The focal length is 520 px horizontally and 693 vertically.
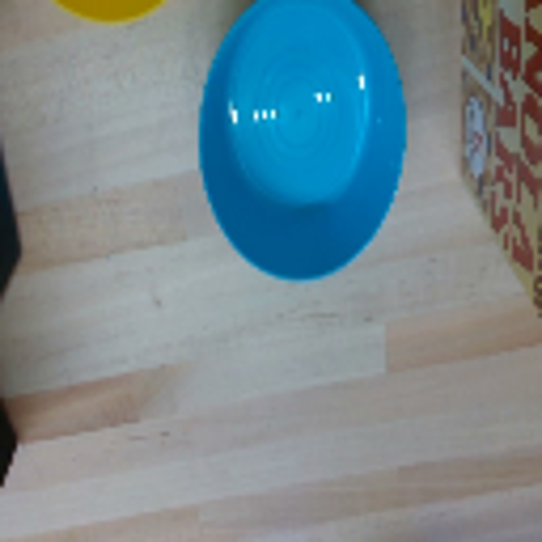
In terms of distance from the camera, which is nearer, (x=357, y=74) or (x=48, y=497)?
(x=357, y=74)

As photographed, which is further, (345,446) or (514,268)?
(345,446)

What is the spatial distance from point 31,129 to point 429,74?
0.234m

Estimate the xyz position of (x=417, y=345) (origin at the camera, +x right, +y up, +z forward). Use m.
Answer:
(0.103, -0.040, 0.371)

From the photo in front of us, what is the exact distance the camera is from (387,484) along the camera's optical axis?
1.376 ft

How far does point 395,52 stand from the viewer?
0.299m

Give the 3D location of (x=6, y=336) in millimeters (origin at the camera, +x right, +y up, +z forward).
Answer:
(-184, -35, 367)

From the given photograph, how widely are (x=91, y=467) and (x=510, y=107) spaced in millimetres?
347

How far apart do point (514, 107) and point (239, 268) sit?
0.178 metres

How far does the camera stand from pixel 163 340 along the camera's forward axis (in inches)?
14.49

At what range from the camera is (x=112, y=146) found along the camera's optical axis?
317mm

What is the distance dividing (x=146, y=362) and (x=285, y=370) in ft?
0.329

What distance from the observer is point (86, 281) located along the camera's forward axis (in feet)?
1.150

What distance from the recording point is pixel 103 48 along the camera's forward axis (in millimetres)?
296

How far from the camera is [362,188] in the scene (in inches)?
12.34

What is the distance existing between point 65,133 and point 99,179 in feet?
0.090

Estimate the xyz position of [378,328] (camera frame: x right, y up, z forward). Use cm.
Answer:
(7.5, -3.1, 36.5)

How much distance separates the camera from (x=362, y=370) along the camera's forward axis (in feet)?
1.242

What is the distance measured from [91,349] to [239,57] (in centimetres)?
18.6

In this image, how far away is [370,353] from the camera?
0.373 m
